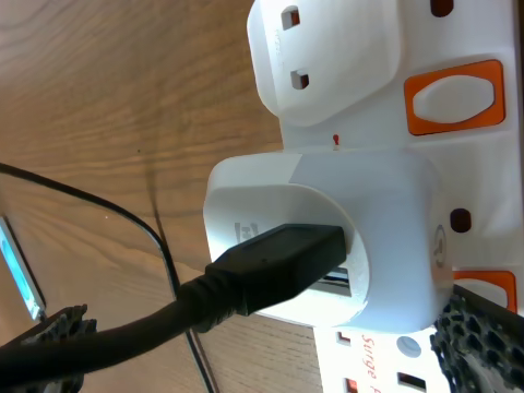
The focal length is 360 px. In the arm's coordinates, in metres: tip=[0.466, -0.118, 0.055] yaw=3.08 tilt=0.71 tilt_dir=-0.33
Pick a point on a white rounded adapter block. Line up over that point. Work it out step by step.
White rounded adapter block: pixel (367, 191)
Going straight down, the gripper lands at: (264, 311)
Offset right in the image ~ 0.026 m
Offset up in the image ~ 0.040 m
Image right, in the arm's axes = (cos(yaw), sin(yaw)) = (cos(3.08), sin(3.08)) = (-0.998, 0.062)
Image up, in the arm's axes = (-sin(yaw), cos(yaw)) = (-0.062, -0.998)
Move = offset right * image right + offset up * image up = 0.026 * (-0.998, 0.062) + 0.040 * (-0.062, -0.998) = (-0.028, -0.038) m
Target = tip + move = (0.466, -0.118) + (-0.028, -0.038) = (0.438, -0.156) m
Distance to move = sqrt((-0.028)**2 + (-0.038)**2) = 0.047 m
Lined up before the move (within 0.02 m)? 0.047 >= 0.02, so no
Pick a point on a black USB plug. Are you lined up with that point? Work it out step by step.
Black USB plug: pixel (268, 269)
Going straight down, the gripper lands at: (264, 311)
Offset right in the image ~ 0.021 m
Offset up in the image ~ 0.030 m
Image right, in the arm's axes = (cos(yaw), sin(yaw)) = (cos(3.08), sin(3.08)) = (-0.998, 0.062)
Image up, in the arm's axes = (-sin(yaw), cos(yaw)) = (-0.062, -0.998)
Move = offset right * image right + offset up * image up = 0.021 * (-0.998, 0.062) + 0.030 * (-0.062, -0.998) = (-0.023, -0.029) m
Target = tip + move = (0.466, -0.118) + (-0.023, -0.029) = (0.443, -0.147) m
Distance to move = sqrt((-0.023)**2 + (-0.029)**2) = 0.037 m
Lined up (within 0.02 m)? 0.037 >= 0.02, so no
